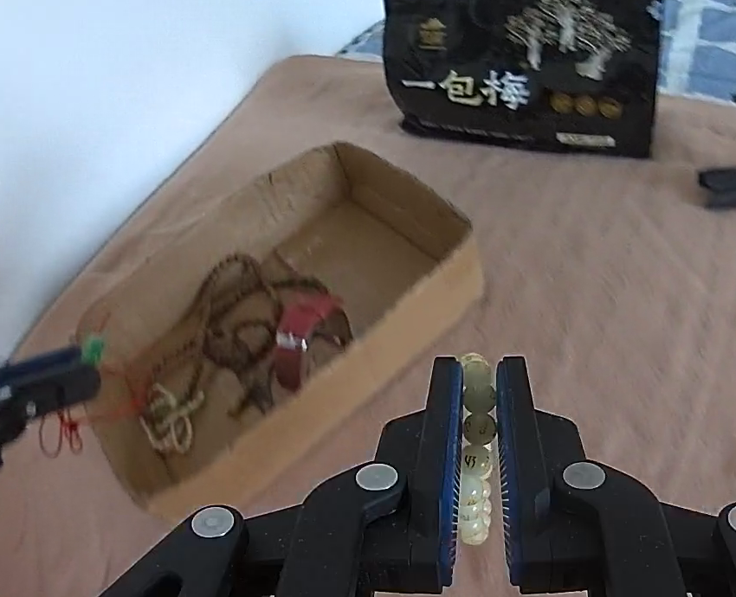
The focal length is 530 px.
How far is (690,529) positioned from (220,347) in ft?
1.140

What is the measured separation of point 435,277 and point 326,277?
0.398 ft

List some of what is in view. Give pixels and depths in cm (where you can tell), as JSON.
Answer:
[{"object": "box", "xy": [438, 284], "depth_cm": 30.0}, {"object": "pale yellow bead bracelet", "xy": [477, 431]}]

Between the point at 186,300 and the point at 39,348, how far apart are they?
0.631 ft

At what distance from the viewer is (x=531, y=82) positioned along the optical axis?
0.388 metres

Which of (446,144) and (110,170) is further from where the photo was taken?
(110,170)

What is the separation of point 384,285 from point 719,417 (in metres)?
0.236

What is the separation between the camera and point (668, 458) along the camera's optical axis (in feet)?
0.804

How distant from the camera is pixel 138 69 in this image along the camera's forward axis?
1.628 feet

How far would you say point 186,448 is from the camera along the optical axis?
0.333 meters

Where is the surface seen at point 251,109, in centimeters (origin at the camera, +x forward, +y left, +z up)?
(59.6, 14.5, 21.7)

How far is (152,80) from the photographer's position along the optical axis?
51.5 centimetres

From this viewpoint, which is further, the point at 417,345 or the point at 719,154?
the point at 719,154

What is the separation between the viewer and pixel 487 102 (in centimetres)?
41.5

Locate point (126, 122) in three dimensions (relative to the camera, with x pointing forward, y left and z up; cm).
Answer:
(51.0, 26.7, 17.6)

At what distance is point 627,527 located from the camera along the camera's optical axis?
2.53 inches

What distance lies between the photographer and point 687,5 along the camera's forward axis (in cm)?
56.9
